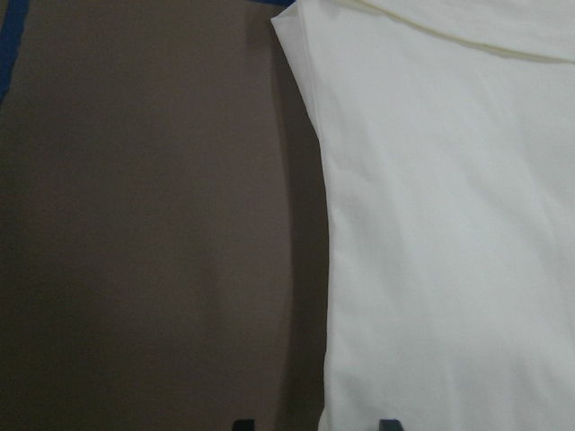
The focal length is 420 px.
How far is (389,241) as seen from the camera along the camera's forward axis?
20.1 centimetres

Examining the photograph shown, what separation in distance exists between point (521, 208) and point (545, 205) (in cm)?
1.6

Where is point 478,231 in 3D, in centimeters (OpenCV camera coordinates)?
(9.8, 0.7, 21.4)

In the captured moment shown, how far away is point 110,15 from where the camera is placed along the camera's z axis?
0.695ft

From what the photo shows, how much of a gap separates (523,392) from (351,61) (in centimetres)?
18.5

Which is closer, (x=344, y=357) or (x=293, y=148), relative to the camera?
(x=344, y=357)

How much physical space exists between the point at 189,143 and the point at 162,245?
0.05 meters

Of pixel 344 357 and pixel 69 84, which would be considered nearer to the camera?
pixel 344 357

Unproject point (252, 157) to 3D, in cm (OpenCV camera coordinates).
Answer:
(-1.8, -3.0, 20.5)

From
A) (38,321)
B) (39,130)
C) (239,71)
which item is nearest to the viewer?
(38,321)

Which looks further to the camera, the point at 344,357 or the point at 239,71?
the point at 239,71

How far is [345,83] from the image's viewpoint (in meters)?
0.22

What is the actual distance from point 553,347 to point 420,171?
0.355 ft

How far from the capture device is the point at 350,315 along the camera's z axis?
18.4 centimetres

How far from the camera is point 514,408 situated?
0.635 ft

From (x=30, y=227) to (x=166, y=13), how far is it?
126mm

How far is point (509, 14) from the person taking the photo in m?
0.25

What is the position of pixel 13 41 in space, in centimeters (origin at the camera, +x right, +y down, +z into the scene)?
(-13.2, -8.5, 19.9)

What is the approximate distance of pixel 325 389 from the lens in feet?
0.57

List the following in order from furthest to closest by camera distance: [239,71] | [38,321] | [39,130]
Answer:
[239,71] → [39,130] → [38,321]

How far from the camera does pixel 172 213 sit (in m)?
0.19

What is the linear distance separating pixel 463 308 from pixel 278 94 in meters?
0.14

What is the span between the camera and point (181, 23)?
21.7 centimetres
